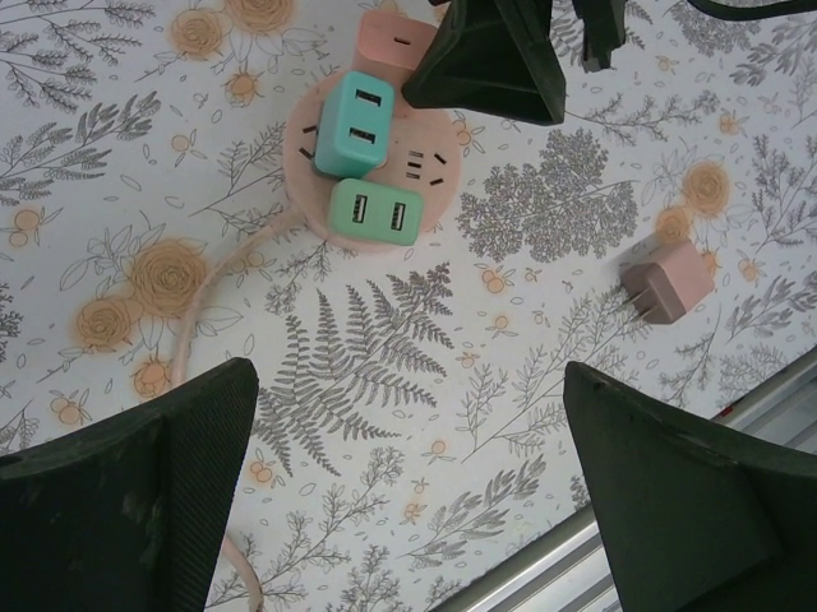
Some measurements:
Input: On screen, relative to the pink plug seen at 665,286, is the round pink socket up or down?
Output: up
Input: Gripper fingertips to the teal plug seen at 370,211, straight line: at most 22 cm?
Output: yes
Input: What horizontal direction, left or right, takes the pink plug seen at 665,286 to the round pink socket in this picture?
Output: left
